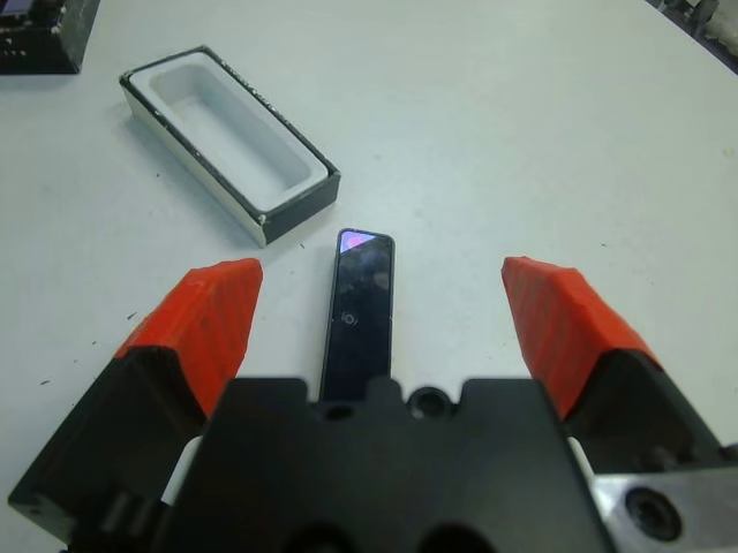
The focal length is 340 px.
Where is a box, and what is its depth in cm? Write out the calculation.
Pixel: (189, 154)
Opposite edges: (157, 61), (309, 218)
Apparent size = sqrt((309 - 157)^2 + (218 - 61)^2) = 219 px
Actual size ≈ 10.5 cm
Distance from the camera = focal length * actual size / apparent size = 340 * 10.5 / 219 = 16.3 cm
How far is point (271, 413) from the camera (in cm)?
5.5
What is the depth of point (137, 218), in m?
0.153
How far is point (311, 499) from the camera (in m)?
0.044
